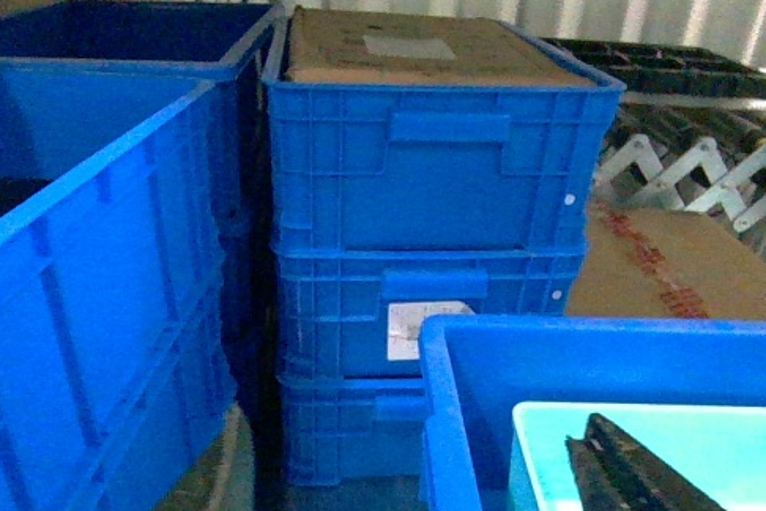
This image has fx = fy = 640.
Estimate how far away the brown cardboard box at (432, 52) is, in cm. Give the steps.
Real size ~ 27.5 cm
Edge pixels: (290, 44), (551, 60)
Size in the image = sqrt((551 - 290)**2 + (60 - 44)**2) = 261 px
Distance from the camera = focal length * real size / size in the image = 640 * 27.5 / 261 = 67.4 cm
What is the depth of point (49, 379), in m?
0.320
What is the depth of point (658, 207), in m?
1.095
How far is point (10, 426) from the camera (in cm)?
28.4
